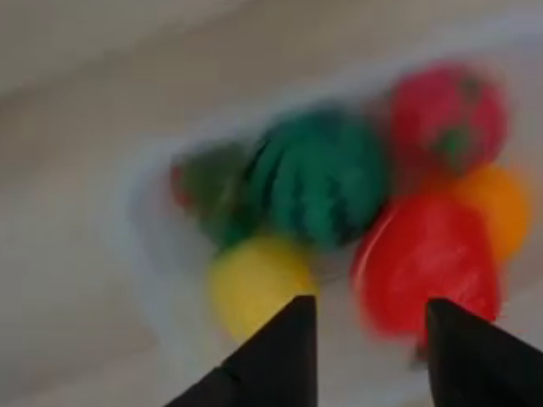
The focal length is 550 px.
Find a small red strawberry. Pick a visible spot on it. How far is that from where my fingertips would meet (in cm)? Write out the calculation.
Where the fingertips would meet: at (374, 327), depth: about 11.0 cm
Small red strawberry: at (449, 107), depth: about 19.4 cm
Forward = object depth - fingertip depth = 19.4 - 11.0 = 8.4 cm
Right of the fingertips: about 3.5 cm
Down from the fingertips: about -6.3 cm
Distance = sqrt(forward^2 + right^2 + down^2) = sqrt(8.4^2 + 3.5^2 + (-6.3)^2) = 11.1 cm
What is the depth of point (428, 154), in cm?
20.1
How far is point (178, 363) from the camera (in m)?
0.29
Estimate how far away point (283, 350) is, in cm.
8.0
